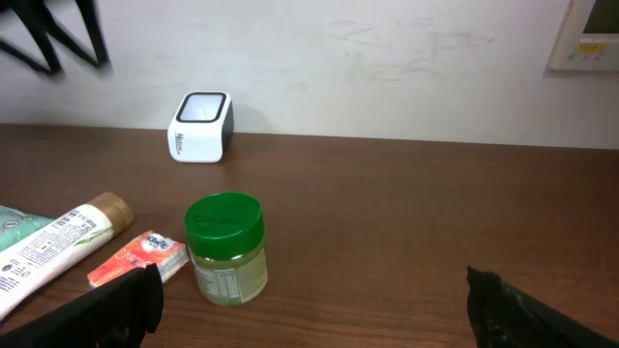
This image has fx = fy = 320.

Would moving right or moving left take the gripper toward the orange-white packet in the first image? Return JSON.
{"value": "left"}

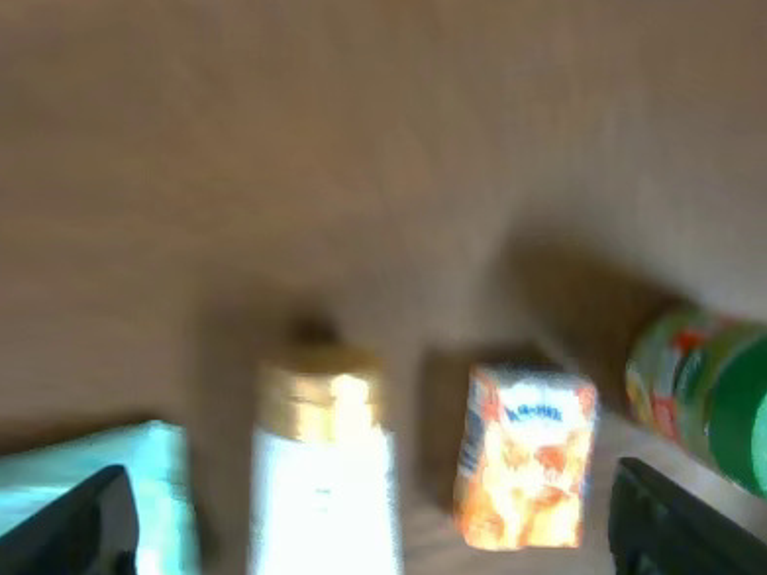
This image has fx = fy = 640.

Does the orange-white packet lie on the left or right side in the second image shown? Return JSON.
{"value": "right"}

